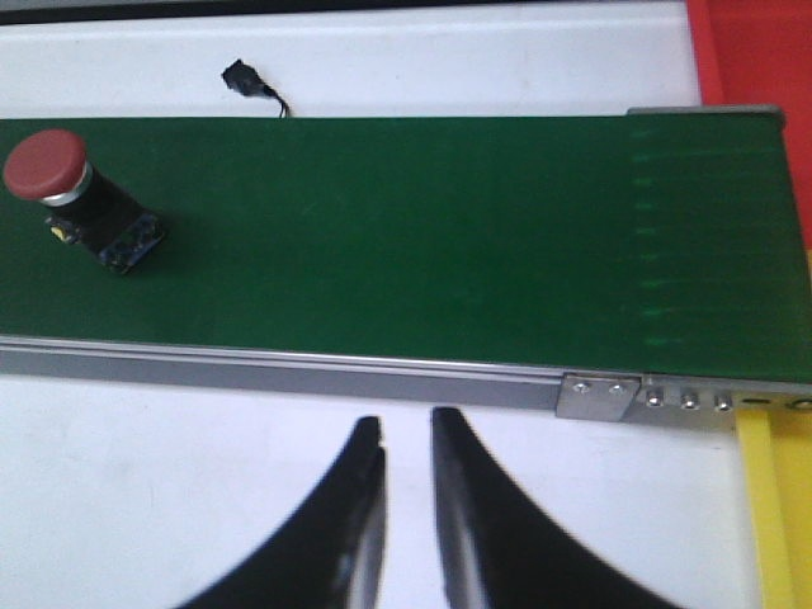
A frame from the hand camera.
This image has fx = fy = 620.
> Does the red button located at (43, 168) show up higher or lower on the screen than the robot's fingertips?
higher
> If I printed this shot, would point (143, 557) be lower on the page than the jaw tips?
yes
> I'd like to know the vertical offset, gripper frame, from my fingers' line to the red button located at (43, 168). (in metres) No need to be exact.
up: 0.02 m
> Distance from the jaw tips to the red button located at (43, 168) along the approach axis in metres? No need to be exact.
~0.18 m
